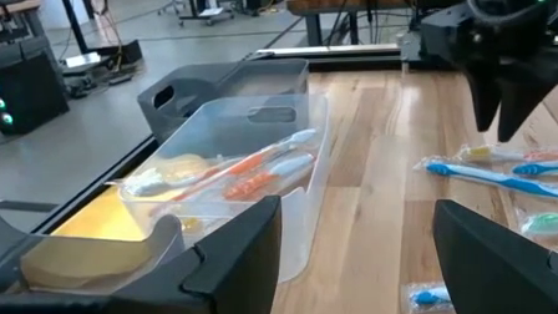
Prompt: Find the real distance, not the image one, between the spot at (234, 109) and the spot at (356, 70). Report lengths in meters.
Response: about 0.353 meters

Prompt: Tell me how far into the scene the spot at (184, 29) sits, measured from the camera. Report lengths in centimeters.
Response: about 486.9 centimeters

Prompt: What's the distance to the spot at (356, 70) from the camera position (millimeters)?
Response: about 744 millimeters

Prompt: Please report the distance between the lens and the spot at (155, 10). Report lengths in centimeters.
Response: about 512.8 centimeters

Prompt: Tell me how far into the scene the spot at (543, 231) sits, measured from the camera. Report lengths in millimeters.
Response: about 297 millimeters

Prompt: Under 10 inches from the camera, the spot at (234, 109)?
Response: nope

